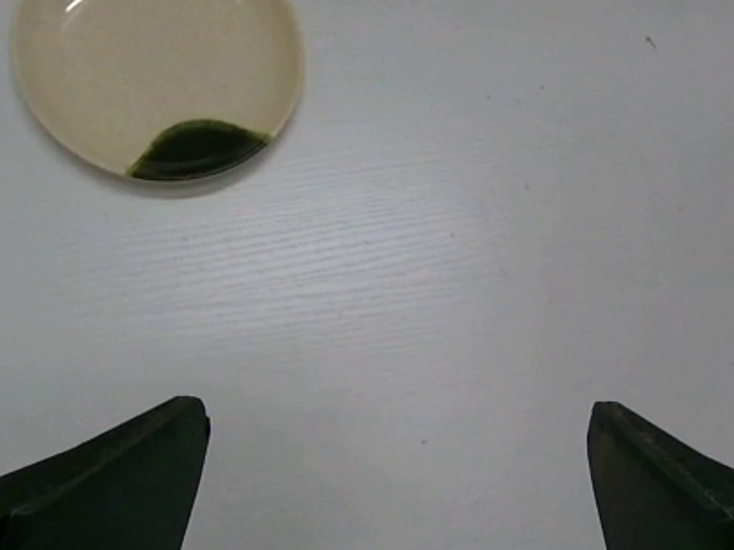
Would the gripper still be short of the cream plate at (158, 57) after advancing 0.7 m in the direction it points? Answer yes or no. Answer: No.
Determine the left-right offset of the cream plate from the fingertips. I need it in metres. Answer: 0.142 m to the left.
